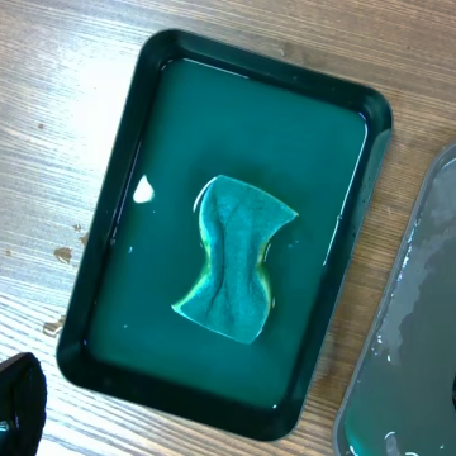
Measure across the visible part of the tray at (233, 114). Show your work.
Actual size: about 27.9 cm
Opposite edges: (168, 411), (275, 61)
Apparent size = sqrt((275 - 168)^2 + (411 - 61)^2) = 366 px
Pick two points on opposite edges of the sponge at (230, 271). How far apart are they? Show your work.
Actual size: about 11.2 cm
Opposite edges: (214, 331), (254, 188)
Apparent size = sqrt((254 - 214)^2 + (331 - 188)^2) = 148 px
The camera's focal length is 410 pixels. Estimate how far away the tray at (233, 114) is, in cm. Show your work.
Depth = focal length * actual size / apparent size = 410 * 27.9 / 366 = 31.3 cm
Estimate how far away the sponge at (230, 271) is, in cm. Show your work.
Depth = focal length * actual size / apparent size = 410 * 11.2 / 148 = 31.0 cm
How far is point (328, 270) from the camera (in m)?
0.332
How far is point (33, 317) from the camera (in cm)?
34.1
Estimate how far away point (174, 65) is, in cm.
32.6
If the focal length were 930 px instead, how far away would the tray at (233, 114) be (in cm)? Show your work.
Depth = focal length * actual size / apparent size = 930 * 27.9 / 366 = 70.9 cm
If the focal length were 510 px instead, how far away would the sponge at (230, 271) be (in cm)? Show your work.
Depth = focal length * actual size / apparent size = 510 * 11.2 / 148 = 38.6 cm
